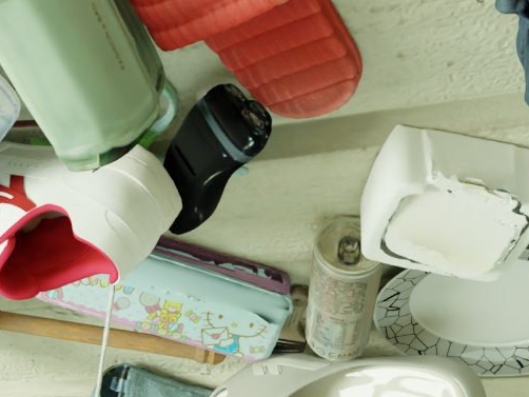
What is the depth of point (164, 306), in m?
0.772
